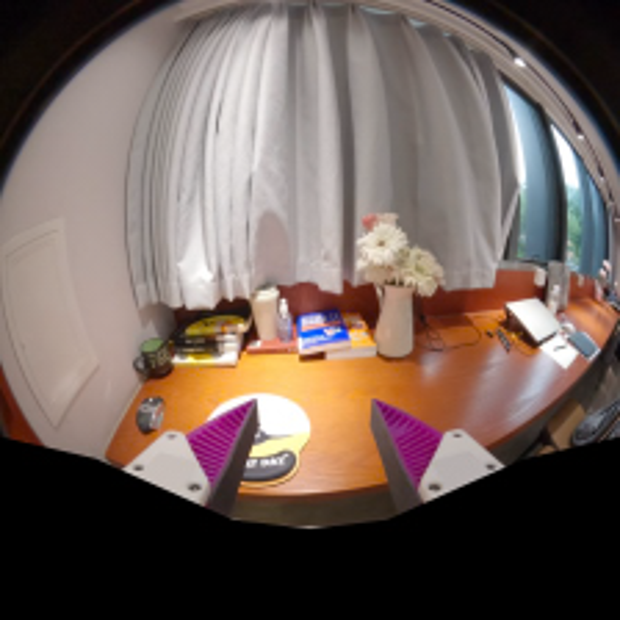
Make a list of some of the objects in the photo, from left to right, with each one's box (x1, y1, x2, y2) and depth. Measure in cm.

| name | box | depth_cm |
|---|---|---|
| dark green mug | [133, 338, 172, 379] | 57.7 |
| mouse pad | [210, 393, 310, 487] | 47.3 |
| white cup | [249, 288, 280, 340] | 69.3 |
| clear plastic bottle | [277, 299, 293, 343] | 71.3 |
| blue book | [296, 310, 352, 354] | 73.5 |
| white flower | [357, 221, 407, 268] | 53.4 |
| white flower | [363, 266, 393, 285] | 57.7 |
| white flower vase | [374, 285, 415, 357] | 65.8 |
| white flower | [396, 246, 443, 296] | 52.9 |

